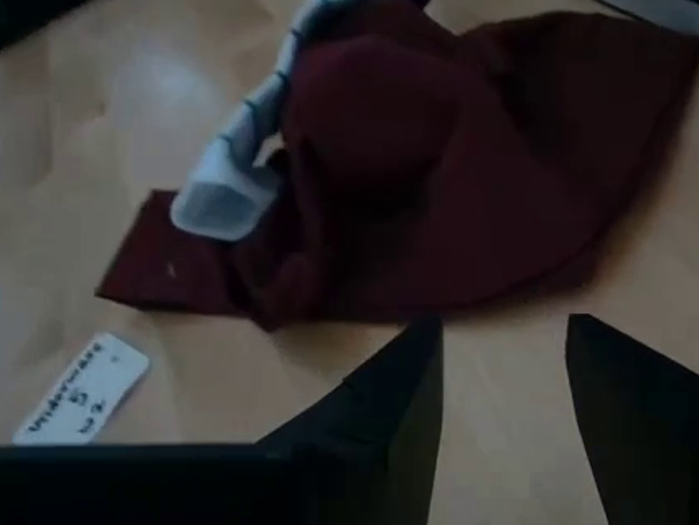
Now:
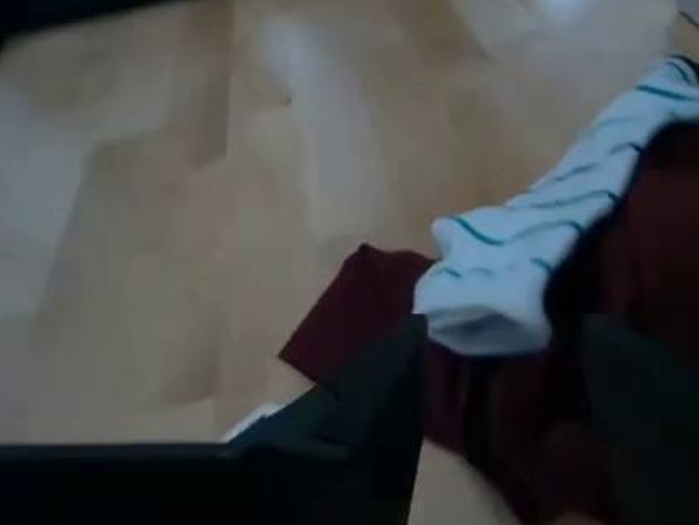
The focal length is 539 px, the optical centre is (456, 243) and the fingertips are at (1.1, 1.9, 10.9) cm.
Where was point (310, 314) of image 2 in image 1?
[119, 255]
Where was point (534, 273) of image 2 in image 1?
[219, 145]
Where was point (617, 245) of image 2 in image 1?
[290, 112]
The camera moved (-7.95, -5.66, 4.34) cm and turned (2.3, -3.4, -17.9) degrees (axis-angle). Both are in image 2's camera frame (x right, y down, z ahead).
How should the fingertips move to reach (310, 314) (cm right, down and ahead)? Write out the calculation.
Same point in image 1: (119, 255)
Lens distortion: small
Without the rotation = (119, 255) rotated by (-2.3, 3.4, 17.9) degrees = (171, 180)
Disparity in x = 171 - 310 = -139 px
Pixels from centre = 171 - 456 = -285 px
Depth = (focal length * move right - pixels from centre * move ahead) / disparity = (539 * (-7.95) - (-285) * 4.34) / (-139) = (-4285.05 - (-1236.9)) / (-139) = -3048.15 / (-139) = 21.9 cm
Right of the camera = (x - centre x) * depth / focal length = (310 - 456) * 21.9 / 539 = -5.9 cm
Down from the camera = (y - centre y) * depth / focal length = (314 - 243) * 21.9 / 539 = 2.9 cm
Offset = (right, down, depth) - fingertips = (-5.9, 2.9, 21.9) - (1.1, 1.9, 10.9) = (-7.0, 1.0, 11.0) cm
Would closing now pinch that exact spot? no
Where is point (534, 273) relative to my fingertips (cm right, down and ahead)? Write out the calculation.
Same point in image 1: (219, 145)
Lens distortion: small
Without the rotation = (219, 145) rotated by (-2.3, 3.4, 17.9) degrees = (294, 108)
Disparity in x = 294 - 534 = -240 px
Pixels from centre = 294 - 456 = -162 px
Depth = (focal length * move right - pixels from centre * move ahead) / disparity = (539 * (-7.95) - (-162) * 4.34) / (-240) = (-4285.05 - (-703.08)) / (-240) = -3581.97 / (-240) = 14.9 cm
Right of the camera = (x - centre x) * depth / focal length = (534 - 456) * 14.9 / 539 = 2.2 cm
Down from the camera = (y - centre y) * depth / focal length = (273 - 243) * 14.9 / 539 = 0.8 cm
Offset = (right, down, depth) - fingertips = (2.2, 0.8, 14.9) - (1.1, 1.9, 10.9) = (1.1, -1.1, 4.0) cm
Would closing now pinch that exact spot? no
